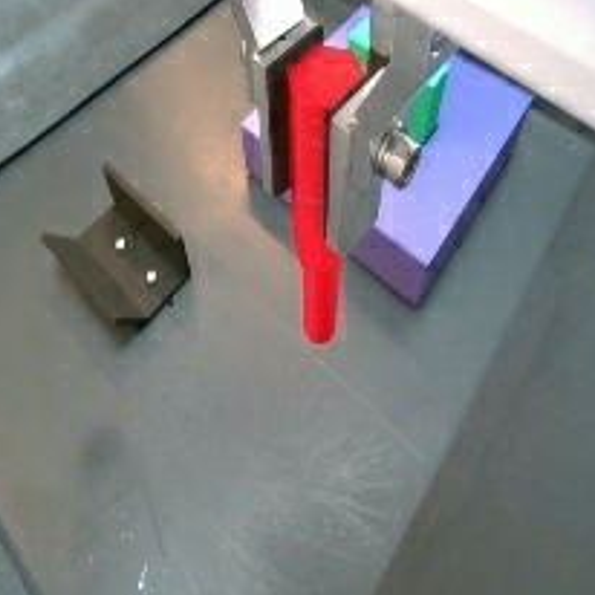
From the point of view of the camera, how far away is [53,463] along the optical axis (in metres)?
0.377

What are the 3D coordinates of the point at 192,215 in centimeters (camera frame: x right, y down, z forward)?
(-11.7, -6.8, 49.8)

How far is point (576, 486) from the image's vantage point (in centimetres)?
28.0

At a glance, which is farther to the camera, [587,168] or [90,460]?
[587,168]

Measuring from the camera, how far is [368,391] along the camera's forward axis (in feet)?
1.328

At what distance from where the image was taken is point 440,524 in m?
0.328

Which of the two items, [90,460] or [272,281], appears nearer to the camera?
[90,460]

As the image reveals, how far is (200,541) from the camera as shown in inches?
13.78

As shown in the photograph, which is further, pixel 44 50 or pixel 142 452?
pixel 44 50

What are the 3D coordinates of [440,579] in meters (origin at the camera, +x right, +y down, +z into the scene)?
(0.095, 0.140, 0.299)

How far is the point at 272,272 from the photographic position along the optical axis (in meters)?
0.462

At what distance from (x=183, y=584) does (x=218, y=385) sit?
126mm

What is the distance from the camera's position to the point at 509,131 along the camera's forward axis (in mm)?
472

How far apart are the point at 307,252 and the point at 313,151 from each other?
0.036 meters

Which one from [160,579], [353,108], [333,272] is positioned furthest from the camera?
[160,579]

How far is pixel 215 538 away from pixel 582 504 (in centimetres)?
25.3

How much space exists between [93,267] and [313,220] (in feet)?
1.219

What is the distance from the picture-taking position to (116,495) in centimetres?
36.6

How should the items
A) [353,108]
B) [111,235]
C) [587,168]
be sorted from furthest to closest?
[587,168], [111,235], [353,108]

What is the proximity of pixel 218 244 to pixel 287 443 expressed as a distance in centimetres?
18.2

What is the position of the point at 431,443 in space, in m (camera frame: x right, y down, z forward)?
(0.114, 0.093, 0.384)

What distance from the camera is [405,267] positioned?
0.418m

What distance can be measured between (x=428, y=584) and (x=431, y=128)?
325 millimetres
